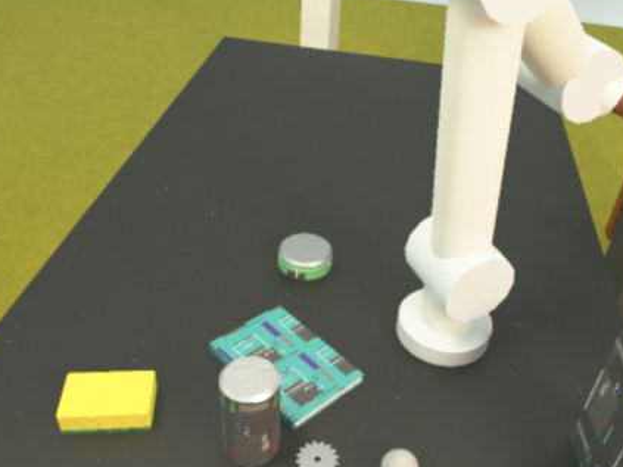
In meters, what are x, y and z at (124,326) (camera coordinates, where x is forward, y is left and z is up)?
(0.935, 0.262, -0.131)

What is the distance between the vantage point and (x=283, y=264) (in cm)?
103.0

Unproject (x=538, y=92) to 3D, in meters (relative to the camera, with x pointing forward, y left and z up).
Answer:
(0.899, -0.314, 0.196)

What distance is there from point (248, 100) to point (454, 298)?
0.884 metres

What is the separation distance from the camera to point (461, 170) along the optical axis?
73.6 cm

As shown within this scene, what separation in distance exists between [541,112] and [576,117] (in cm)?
74.7

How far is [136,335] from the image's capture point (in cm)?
92.2

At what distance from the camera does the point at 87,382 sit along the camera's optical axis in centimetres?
80.7

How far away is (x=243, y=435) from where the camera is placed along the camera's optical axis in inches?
28.28

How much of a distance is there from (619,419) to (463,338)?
0.253m

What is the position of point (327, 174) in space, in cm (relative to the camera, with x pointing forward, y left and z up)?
(129.6, -3.3, 11.5)

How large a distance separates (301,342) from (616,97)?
543 millimetres

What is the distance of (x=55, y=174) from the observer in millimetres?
2708

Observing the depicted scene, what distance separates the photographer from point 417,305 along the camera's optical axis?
0.943m

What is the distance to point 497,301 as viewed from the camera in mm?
856

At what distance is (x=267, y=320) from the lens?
36.88 inches
